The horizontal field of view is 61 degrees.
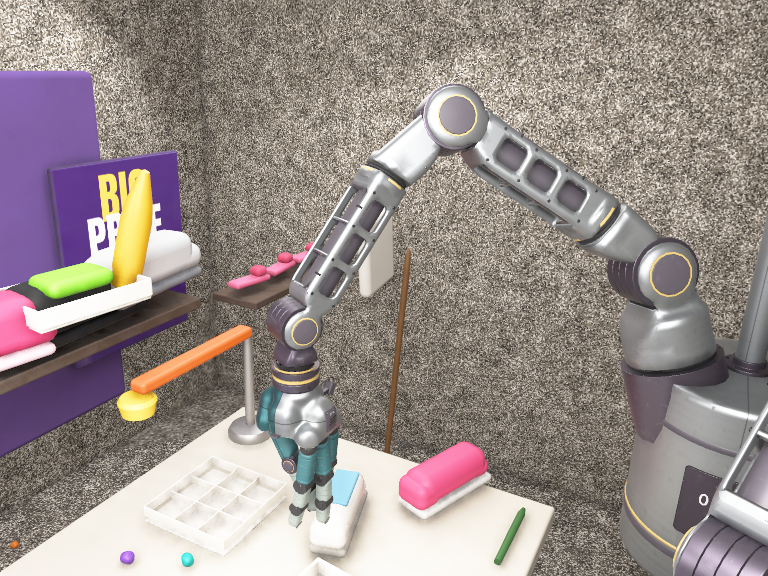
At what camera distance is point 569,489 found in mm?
2794

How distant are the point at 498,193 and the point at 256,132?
117.6cm

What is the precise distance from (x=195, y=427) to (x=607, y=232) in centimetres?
253.6

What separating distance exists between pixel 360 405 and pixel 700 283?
1614 mm

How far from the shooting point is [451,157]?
261.8 centimetres

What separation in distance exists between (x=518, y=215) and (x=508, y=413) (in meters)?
0.864

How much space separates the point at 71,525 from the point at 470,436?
1.838 meters

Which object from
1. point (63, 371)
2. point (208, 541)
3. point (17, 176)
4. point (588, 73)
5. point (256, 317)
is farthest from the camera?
point (256, 317)

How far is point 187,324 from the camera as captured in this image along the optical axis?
10.815 ft

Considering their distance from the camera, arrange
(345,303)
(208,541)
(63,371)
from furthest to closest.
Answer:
(345,303)
(63,371)
(208,541)

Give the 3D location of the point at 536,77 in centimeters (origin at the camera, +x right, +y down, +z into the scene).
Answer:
(55.3, -76.3, 238.3)

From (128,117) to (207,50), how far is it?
0.531 metres

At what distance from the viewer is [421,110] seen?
1118 mm

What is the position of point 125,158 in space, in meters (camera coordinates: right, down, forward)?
(-0.725, -0.363, 1.845)

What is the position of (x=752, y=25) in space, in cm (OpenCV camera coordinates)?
(114.5, -81.6, 204.4)

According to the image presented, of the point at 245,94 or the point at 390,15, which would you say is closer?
the point at 390,15

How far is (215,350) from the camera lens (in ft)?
5.286

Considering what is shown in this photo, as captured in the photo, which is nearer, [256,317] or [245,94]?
[245,94]

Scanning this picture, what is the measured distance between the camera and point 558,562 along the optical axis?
2.421 metres

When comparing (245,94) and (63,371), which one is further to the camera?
(245,94)

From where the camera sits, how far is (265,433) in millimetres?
1816

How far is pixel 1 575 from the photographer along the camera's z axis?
1.326 meters

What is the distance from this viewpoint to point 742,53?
81.75 inches
